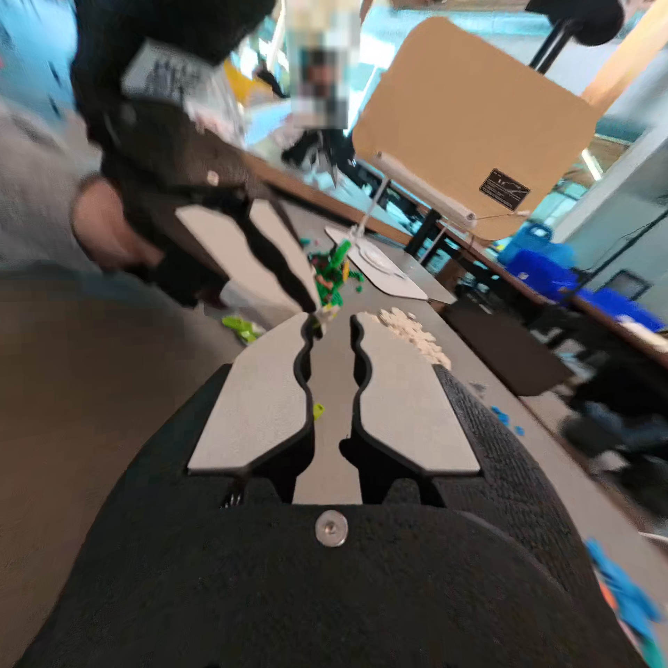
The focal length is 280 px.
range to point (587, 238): 3.12m.
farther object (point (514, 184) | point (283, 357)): Point (514, 184).
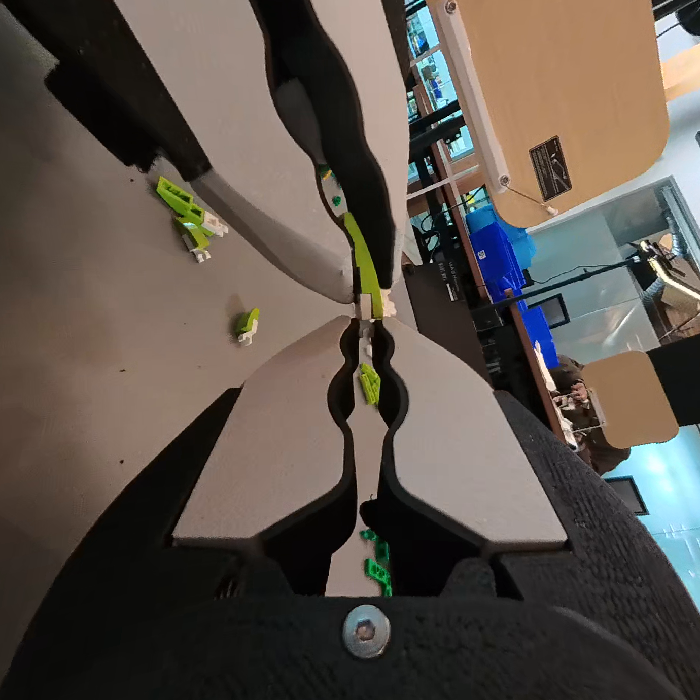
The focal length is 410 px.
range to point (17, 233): 0.13m.
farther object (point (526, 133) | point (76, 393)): Point (526, 133).
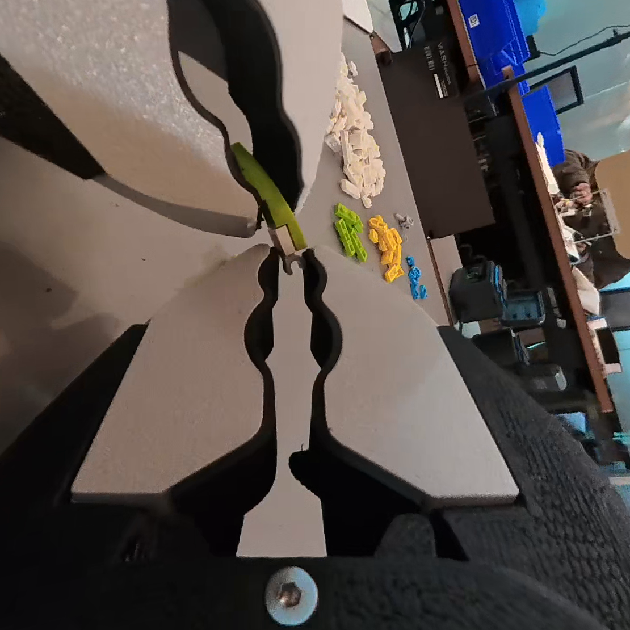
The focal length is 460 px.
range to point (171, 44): 0.08m.
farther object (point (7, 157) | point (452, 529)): Point (7, 157).
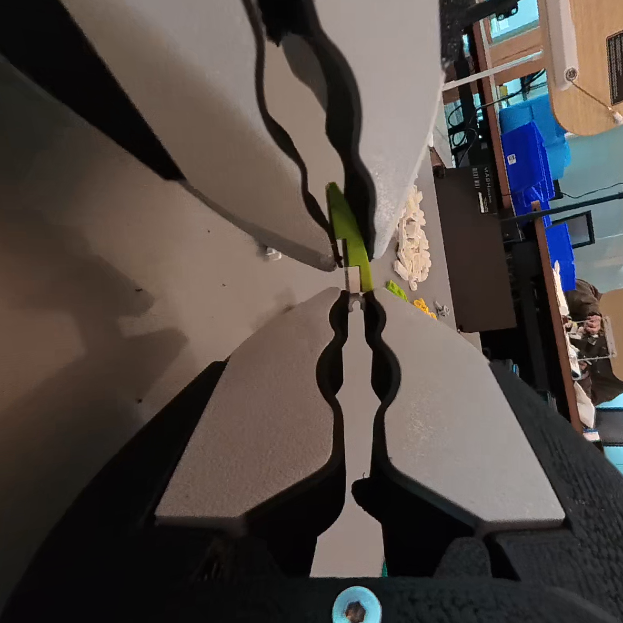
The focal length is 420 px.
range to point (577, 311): 1.92m.
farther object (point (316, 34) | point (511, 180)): Point (511, 180).
